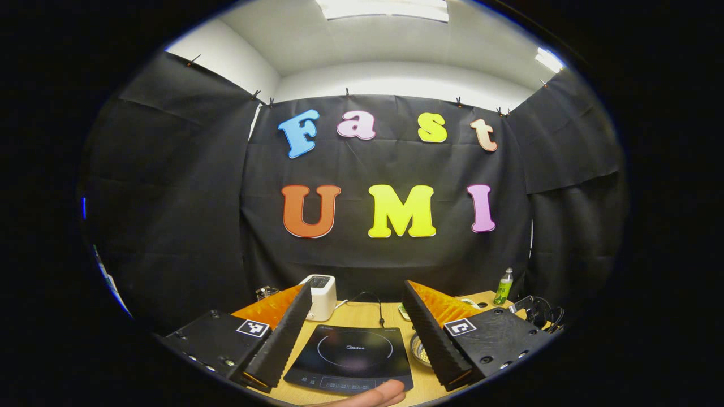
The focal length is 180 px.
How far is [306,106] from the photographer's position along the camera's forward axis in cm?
99.4

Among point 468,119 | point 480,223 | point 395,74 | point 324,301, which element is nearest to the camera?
point 324,301

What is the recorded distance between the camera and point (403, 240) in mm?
852

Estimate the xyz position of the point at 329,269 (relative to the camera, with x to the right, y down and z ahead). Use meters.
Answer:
(-0.147, 0.345, 0.814)

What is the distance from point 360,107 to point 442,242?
3.352 ft

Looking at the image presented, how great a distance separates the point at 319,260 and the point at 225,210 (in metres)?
0.567

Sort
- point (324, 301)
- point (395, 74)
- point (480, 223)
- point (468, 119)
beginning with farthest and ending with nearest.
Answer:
point (395, 74), point (468, 119), point (480, 223), point (324, 301)

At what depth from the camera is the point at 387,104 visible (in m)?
0.992

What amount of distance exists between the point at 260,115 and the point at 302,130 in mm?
395

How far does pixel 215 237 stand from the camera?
655 millimetres

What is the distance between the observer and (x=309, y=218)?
0.877 m

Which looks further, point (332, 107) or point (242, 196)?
point (332, 107)

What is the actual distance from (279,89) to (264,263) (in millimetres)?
2263

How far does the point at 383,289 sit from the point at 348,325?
1.087 feet

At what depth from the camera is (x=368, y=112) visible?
98.6 centimetres

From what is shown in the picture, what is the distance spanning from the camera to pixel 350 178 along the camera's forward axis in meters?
0.918

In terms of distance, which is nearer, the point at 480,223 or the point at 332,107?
the point at 480,223

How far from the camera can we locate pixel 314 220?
876 millimetres

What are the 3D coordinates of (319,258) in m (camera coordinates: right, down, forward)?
(-0.194, 0.284, 0.826)

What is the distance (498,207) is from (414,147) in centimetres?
61.1

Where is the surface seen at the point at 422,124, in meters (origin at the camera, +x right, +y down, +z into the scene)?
(0.376, -0.565, 0.945)

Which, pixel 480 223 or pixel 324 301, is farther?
pixel 480 223

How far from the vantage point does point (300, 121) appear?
38.37 inches
